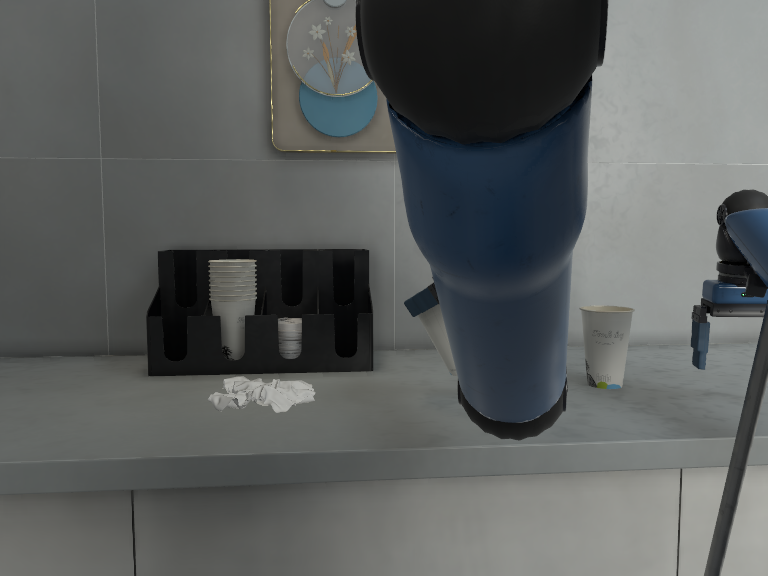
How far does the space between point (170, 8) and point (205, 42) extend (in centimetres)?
9.7

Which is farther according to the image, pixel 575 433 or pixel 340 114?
pixel 340 114

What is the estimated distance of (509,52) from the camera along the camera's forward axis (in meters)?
0.257

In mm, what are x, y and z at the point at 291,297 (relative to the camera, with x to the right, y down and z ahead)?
(-202, 21, 1409)

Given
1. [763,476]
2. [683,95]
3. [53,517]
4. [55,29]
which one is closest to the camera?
[53,517]

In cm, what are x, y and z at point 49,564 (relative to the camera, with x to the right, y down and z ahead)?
(-41.6, 34.4, 80.2)

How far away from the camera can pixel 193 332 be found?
119.3 centimetres

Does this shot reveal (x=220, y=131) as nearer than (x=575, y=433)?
No

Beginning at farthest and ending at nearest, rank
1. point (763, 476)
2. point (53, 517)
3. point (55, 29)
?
point (55, 29)
point (763, 476)
point (53, 517)

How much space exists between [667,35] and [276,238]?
987 mm

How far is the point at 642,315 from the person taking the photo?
150.2 cm

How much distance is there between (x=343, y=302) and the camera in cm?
142.1

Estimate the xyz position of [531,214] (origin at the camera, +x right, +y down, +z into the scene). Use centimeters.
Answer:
(7.4, -3.7, 32.6)

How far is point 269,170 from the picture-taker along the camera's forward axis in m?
1.392

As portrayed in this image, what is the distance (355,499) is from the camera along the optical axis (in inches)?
32.78

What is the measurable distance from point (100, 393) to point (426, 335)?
690 millimetres

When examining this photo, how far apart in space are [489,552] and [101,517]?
1.637 feet

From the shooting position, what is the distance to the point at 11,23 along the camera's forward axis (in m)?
1.317

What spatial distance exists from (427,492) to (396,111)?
63.4 centimetres

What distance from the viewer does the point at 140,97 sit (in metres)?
1.354

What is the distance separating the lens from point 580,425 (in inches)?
34.83

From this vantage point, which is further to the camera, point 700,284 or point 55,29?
point 700,284

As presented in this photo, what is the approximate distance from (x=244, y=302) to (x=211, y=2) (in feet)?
2.126
